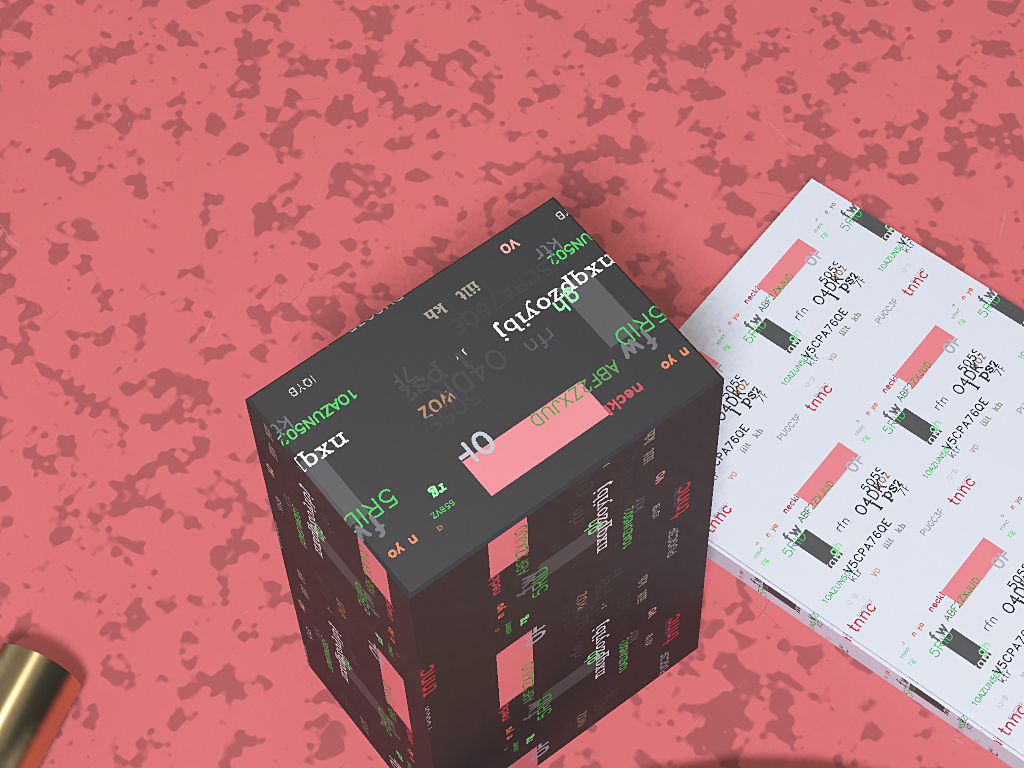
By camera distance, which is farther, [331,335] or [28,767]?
[331,335]

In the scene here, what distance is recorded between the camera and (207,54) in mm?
848

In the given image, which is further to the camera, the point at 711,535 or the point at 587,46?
the point at 587,46

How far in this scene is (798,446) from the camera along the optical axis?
760mm

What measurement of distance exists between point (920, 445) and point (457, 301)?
0.668ft

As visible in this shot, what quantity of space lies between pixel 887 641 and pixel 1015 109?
200mm

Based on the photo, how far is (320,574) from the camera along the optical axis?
0.645 meters

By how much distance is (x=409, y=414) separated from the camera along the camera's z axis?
1.956 feet

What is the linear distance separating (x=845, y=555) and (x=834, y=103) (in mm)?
168

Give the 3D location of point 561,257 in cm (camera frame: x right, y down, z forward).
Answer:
(1.2, -3.1, 61.6)

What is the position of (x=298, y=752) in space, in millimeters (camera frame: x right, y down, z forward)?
(-61, 105, 726)

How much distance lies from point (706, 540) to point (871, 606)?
0.082 meters

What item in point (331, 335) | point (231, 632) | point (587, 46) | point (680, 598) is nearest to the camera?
point (680, 598)

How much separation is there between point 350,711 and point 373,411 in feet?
0.506

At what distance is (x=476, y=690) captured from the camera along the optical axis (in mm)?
645

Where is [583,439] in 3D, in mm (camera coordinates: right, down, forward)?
(17, 13, 592)

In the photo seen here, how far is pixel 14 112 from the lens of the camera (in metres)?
0.838

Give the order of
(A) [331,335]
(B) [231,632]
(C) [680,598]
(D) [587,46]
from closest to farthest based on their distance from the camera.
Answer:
(C) [680,598] → (B) [231,632] → (A) [331,335] → (D) [587,46]

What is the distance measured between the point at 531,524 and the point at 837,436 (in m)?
0.197

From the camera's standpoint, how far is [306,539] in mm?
634

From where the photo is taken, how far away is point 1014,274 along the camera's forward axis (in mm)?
799

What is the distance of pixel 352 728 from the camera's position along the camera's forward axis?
2.393 feet

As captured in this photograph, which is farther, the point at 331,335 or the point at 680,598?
the point at 331,335
